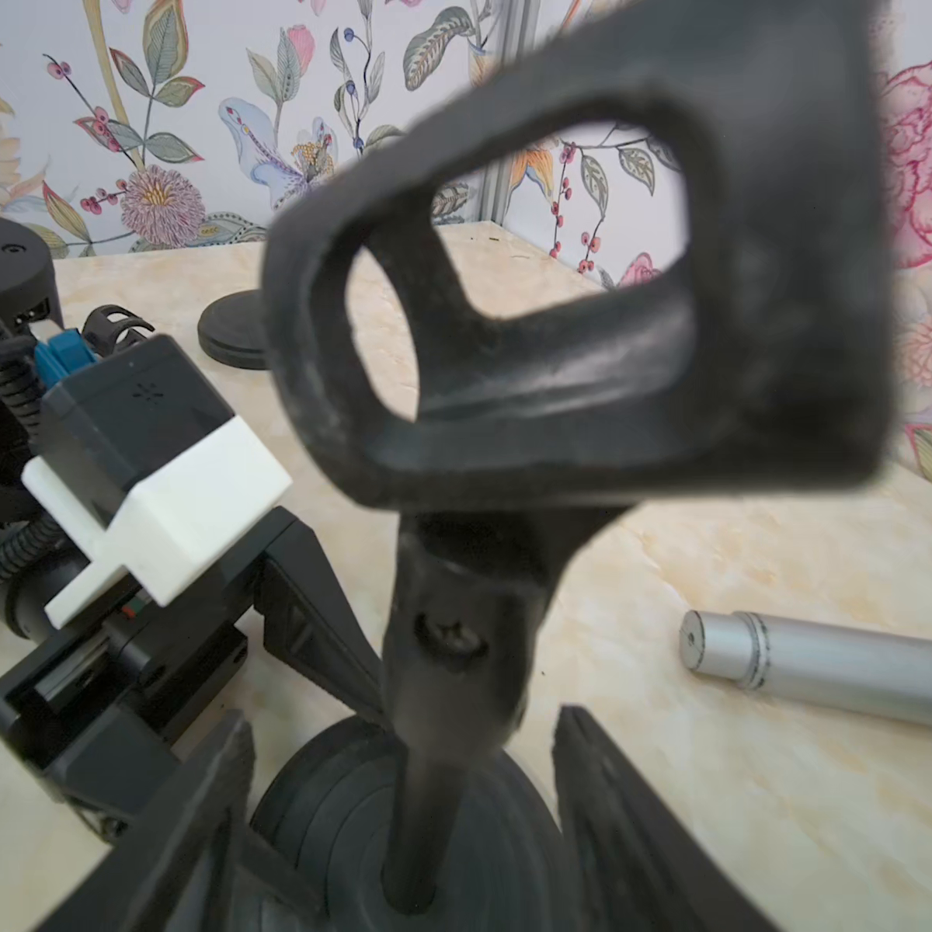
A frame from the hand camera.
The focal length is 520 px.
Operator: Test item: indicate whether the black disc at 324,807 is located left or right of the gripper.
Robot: Left, as far as I can tell.
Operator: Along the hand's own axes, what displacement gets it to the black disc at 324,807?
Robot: The gripper should go 0.026 meters to the left, 0.083 meters down and 0.039 meters forward.
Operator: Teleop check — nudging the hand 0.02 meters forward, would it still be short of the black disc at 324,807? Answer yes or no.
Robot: yes
